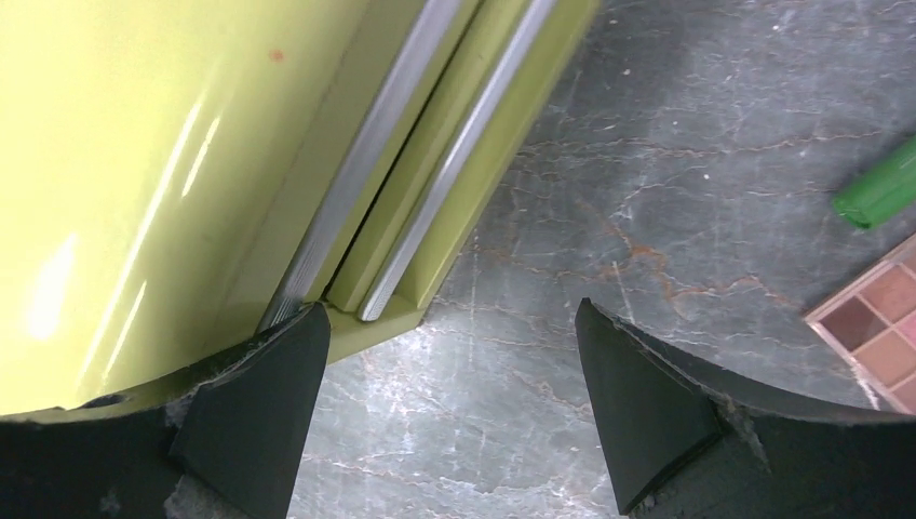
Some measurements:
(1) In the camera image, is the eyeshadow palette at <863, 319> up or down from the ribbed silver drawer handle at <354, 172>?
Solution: down
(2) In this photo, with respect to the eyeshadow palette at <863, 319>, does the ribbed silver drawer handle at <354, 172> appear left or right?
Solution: left
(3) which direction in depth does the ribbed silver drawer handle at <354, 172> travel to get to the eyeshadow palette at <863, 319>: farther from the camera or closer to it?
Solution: farther
